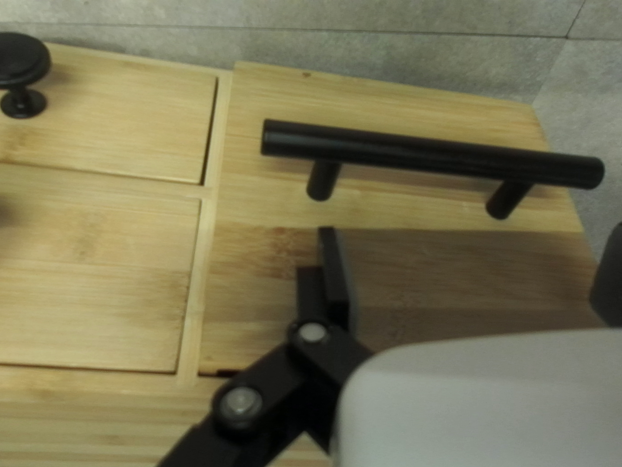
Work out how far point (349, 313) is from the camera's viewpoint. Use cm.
11.4 cm, roughly.

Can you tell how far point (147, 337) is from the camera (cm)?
It's about 13.9 cm away.

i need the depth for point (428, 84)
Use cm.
24.6 cm or so.

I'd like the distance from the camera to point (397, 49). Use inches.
Around 9.0 in.

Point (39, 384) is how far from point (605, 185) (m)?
It's about 0.330 m.

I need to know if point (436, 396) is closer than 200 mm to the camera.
Yes

